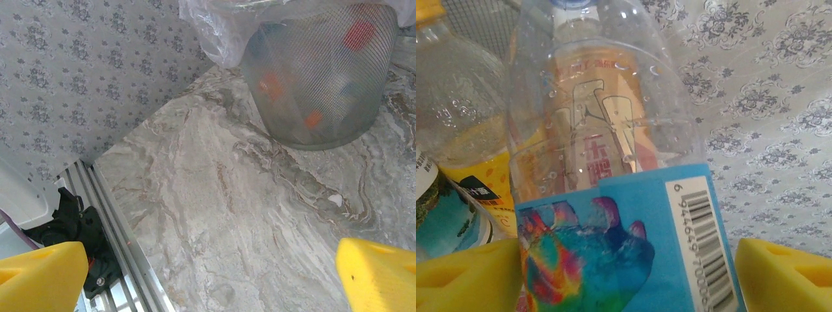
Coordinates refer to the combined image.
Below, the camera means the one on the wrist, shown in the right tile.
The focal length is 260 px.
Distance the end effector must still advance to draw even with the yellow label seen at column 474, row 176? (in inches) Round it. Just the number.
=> 2
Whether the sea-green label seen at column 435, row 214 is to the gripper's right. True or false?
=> False
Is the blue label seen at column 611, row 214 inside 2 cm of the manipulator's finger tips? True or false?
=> False
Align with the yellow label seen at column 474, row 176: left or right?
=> left
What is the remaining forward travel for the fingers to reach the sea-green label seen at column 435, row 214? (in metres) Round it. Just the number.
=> 0.03
